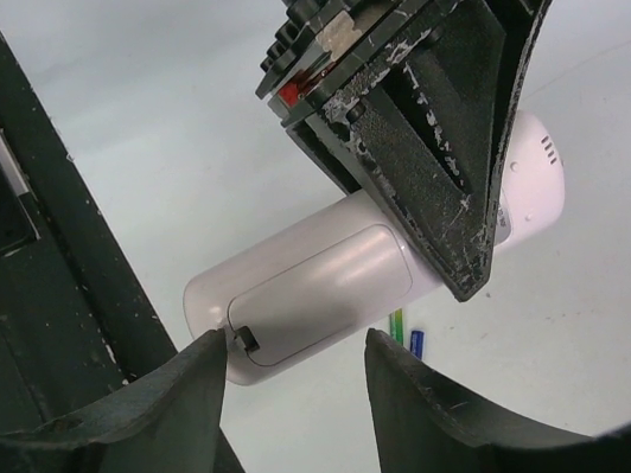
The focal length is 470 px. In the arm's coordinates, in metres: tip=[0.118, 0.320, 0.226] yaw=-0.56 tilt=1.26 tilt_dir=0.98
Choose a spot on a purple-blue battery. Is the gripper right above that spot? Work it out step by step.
Purple-blue battery: at (418, 337)
Going straight down, the gripper lands at: (293, 343)
Offset right in the picture ≈ 0.118 m
Offset up in the picture ≈ 0.058 m
Picture right, in the arm's axes = (cos(yaw), sin(yaw)) = (cos(-0.56), sin(-0.56)) = (0.847, -0.531)
Picture up, in the arm's axes = (-sin(yaw), cos(yaw)) = (0.531, 0.847)
Move = offset right · picture right + offset up · picture up = 0.118 · (0.847, -0.531) + 0.058 · (0.531, 0.847) = (0.131, -0.014) m
New position = tip + move = (0.118, 0.320) + (0.131, -0.014) = (0.249, 0.306) m
Distance to move = √(0.131² + (-0.014)²) = 0.132 m
Lined up (within 0.02 m)? 0.132 ≥ 0.02, so no
